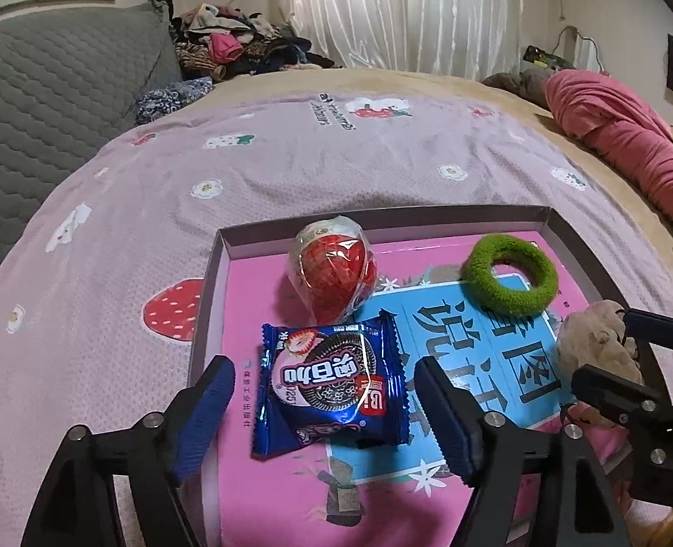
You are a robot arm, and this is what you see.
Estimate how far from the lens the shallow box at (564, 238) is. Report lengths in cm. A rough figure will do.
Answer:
roughly 22 cm
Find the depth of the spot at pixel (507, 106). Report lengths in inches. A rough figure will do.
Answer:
roughly 28 in
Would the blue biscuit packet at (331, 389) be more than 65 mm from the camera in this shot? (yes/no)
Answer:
yes
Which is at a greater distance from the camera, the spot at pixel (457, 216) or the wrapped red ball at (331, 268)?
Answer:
the spot at pixel (457, 216)
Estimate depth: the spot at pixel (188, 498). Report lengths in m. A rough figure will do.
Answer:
roughly 0.09 m
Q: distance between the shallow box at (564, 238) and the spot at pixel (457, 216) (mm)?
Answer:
roughly 119 mm
